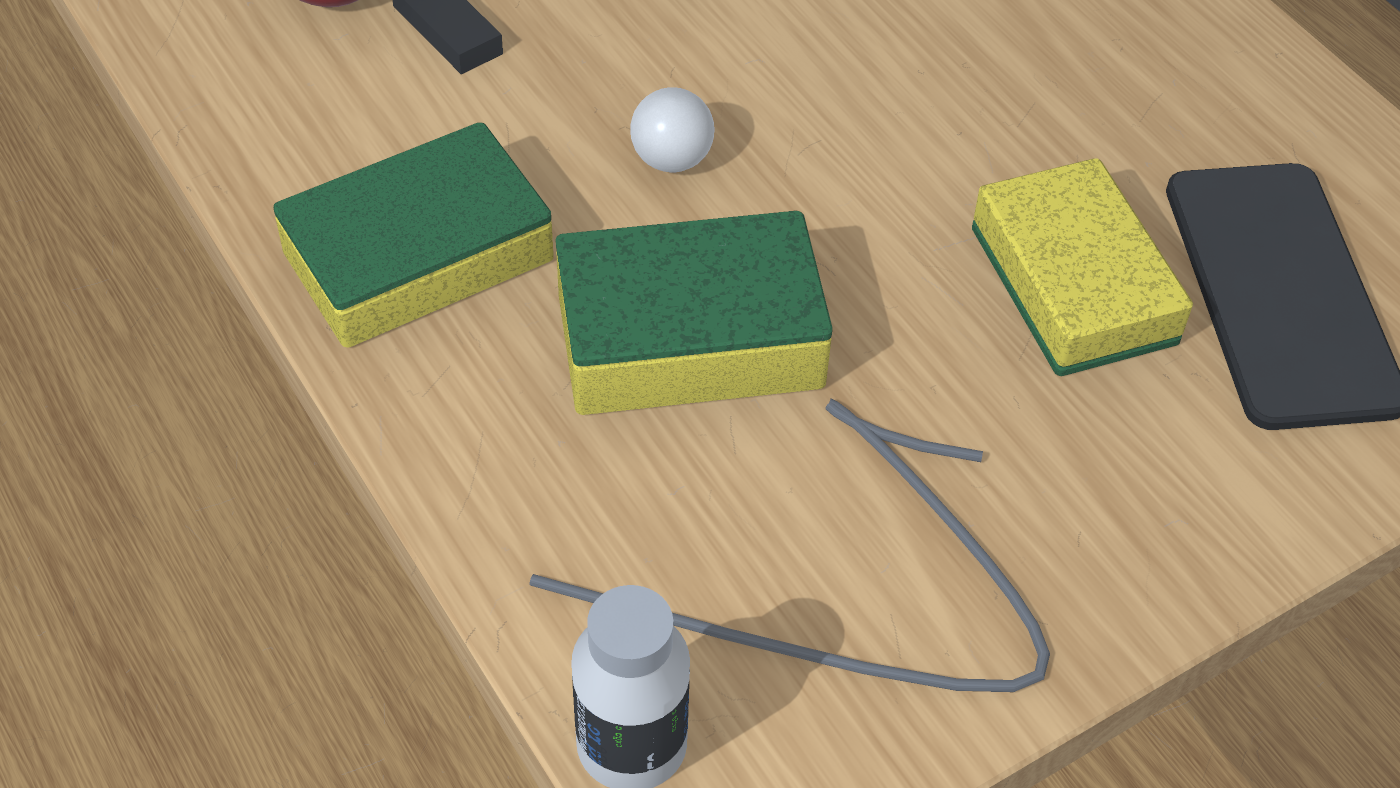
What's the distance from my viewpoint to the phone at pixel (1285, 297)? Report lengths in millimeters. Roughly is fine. about 886mm
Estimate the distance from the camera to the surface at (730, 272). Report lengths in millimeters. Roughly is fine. about 845mm
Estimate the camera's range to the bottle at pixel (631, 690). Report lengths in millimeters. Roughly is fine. about 686mm
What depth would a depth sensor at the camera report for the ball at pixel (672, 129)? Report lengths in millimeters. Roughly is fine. about 906mm
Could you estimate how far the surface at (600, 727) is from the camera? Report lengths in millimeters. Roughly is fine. about 704mm
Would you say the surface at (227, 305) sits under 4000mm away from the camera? yes
